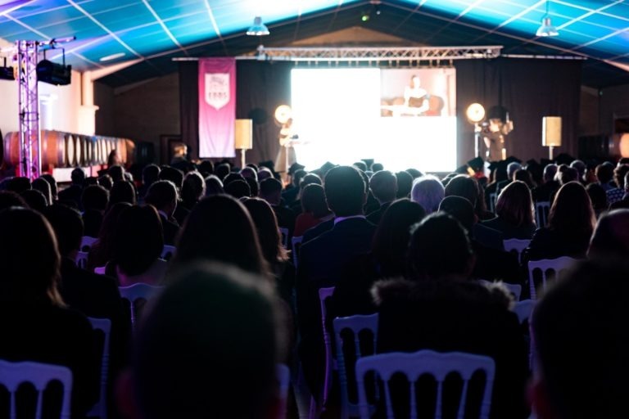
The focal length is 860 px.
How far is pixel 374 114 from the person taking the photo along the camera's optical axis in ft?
58.0

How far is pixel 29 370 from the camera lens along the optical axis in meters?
1.99

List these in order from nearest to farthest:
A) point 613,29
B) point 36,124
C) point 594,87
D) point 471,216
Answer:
point 471,216 < point 36,124 < point 613,29 < point 594,87

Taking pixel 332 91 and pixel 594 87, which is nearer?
pixel 332 91

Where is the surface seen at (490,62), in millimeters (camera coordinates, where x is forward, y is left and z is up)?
(19078, -3905, 3253)

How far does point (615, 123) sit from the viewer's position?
72.8ft

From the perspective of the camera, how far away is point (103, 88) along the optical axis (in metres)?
21.1

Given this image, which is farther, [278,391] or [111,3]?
[111,3]

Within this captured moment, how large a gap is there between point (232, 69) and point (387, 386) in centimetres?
1712

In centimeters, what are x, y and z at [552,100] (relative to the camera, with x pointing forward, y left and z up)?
(1936, -534, 245)

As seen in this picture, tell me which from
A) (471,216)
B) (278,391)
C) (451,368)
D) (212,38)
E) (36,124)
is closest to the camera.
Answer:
(278,391)

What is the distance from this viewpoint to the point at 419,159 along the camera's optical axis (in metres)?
18.0

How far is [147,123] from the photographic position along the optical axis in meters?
22.8

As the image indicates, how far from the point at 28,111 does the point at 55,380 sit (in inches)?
417

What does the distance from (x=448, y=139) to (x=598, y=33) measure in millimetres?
3701

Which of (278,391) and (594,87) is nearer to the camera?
(278,391)

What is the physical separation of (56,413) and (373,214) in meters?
3.41

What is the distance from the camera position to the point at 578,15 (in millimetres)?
14969

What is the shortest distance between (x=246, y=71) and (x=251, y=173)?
10133mm

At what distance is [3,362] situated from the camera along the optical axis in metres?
1.99

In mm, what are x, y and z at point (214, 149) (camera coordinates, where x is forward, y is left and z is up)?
(18953, 2205, 1323)

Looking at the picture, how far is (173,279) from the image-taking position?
105 centimetres

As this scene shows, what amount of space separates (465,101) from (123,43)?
745cm
